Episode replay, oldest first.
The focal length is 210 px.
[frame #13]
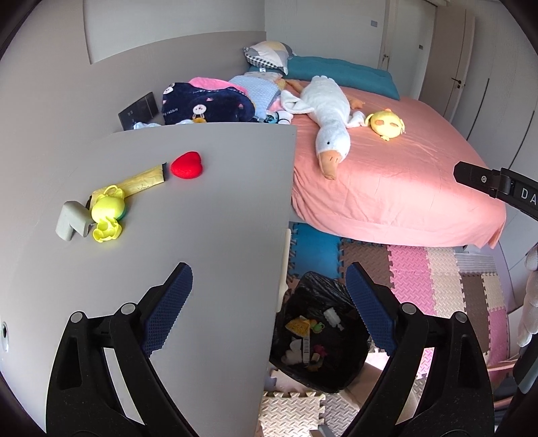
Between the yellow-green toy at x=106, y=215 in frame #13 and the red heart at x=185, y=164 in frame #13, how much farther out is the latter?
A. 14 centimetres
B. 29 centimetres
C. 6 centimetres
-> C.
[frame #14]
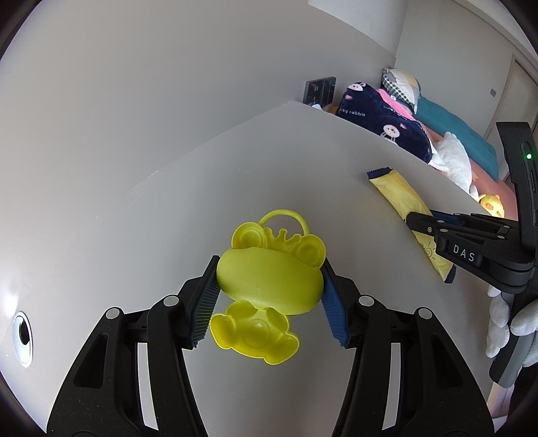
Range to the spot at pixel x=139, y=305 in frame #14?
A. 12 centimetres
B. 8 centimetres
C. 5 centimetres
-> A.
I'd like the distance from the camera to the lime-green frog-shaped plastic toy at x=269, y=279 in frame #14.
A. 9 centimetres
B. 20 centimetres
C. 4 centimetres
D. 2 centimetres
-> A.
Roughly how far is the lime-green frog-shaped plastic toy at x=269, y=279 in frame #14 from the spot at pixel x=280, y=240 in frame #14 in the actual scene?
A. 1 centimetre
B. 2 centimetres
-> B.
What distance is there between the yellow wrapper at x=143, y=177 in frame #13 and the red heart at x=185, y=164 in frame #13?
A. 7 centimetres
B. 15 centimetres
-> A.
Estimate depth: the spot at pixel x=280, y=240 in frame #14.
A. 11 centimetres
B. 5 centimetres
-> A.
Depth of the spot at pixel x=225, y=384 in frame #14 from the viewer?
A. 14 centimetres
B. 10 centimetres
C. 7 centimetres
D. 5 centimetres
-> B.
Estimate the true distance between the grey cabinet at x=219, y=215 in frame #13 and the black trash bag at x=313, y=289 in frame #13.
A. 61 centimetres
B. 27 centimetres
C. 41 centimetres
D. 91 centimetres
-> A.
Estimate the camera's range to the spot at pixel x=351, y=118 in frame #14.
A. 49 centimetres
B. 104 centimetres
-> A.
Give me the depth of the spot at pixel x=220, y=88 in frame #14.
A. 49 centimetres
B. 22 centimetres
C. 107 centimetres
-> B.
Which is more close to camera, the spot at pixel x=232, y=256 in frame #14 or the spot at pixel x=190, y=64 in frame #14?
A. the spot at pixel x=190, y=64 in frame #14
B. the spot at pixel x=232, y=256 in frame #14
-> B.
